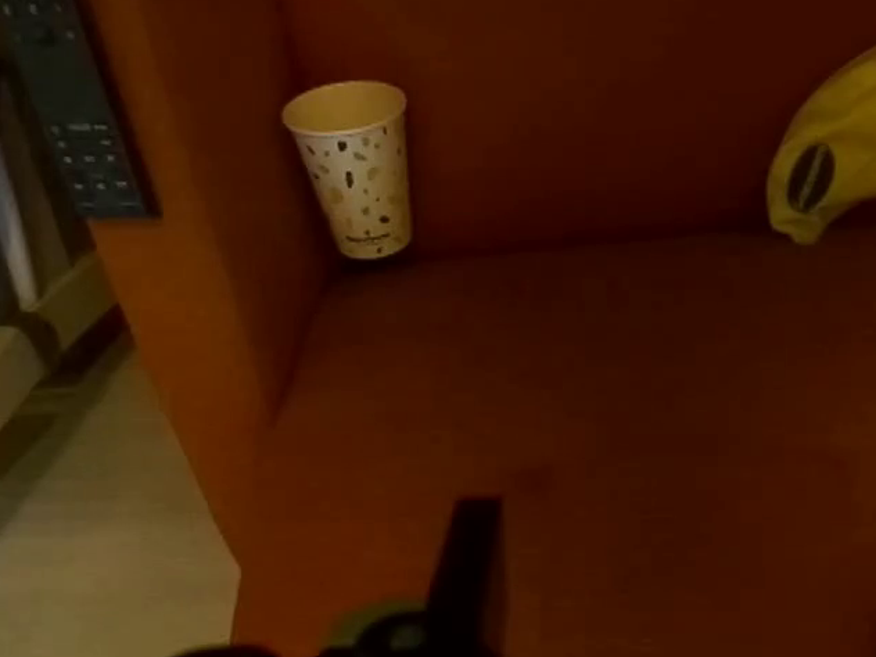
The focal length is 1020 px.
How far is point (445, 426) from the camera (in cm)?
69.6
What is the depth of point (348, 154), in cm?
72.0
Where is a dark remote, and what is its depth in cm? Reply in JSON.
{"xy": [60, 68], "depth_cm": 55.1}
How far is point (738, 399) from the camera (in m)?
0.69
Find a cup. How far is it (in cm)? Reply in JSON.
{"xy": [363, 186], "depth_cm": 74.0}
